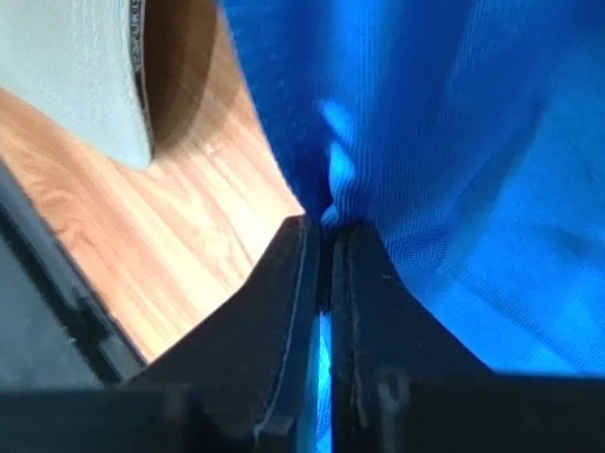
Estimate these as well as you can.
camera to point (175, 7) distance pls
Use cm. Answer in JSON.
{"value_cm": 24.8}
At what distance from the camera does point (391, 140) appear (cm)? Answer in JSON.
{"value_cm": 15.1}
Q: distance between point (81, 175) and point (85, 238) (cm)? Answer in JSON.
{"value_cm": 2.8}
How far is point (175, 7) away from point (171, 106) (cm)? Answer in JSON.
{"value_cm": 3.2}
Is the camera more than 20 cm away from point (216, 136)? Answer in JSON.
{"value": true}
